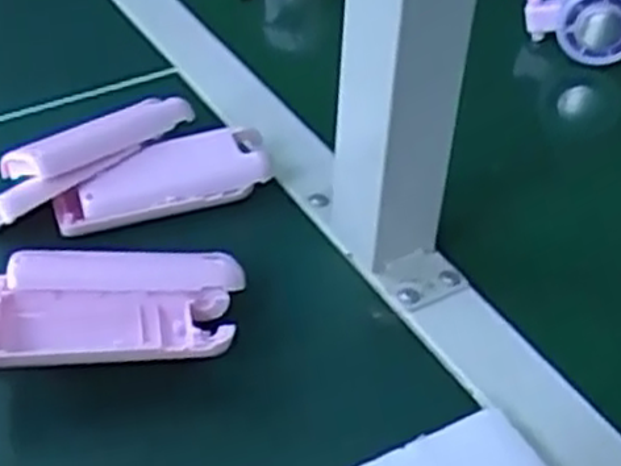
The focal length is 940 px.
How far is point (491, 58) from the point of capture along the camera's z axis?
669mm

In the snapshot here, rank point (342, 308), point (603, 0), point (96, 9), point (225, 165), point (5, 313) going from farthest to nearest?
1. point (96, 9)
2. point (603, 0)
3. point (225, 165)
4. point (342, 308)
5. point (5, 313)

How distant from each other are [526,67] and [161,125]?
29.6 cm

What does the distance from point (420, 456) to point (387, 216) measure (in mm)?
118

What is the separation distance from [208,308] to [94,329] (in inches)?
2.11

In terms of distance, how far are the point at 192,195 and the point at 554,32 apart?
0.292 metres

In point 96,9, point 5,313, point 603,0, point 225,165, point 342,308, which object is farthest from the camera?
point 96,9

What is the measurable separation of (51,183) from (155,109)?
0.247 ft

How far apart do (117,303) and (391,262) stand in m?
0.136

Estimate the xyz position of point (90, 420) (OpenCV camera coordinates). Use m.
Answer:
(-0.101, 0.086, 0.425)

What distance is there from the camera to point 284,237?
19.44 inches

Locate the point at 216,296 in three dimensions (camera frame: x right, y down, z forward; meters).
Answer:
(-0.043, 0.029, 0.426)

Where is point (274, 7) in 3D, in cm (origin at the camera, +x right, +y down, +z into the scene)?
(-2.8, -17.3, 72.3)

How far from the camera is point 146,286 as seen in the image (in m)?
0.423

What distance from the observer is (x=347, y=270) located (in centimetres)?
47.1

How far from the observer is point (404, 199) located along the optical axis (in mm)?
442

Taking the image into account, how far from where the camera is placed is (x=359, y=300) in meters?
0.457

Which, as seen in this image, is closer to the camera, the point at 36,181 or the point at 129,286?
the point at 129,286

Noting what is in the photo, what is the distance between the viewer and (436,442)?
1.258ft

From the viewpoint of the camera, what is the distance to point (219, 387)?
1.430ft

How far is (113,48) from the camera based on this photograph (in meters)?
1.056

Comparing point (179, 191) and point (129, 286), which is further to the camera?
point (179, 191)
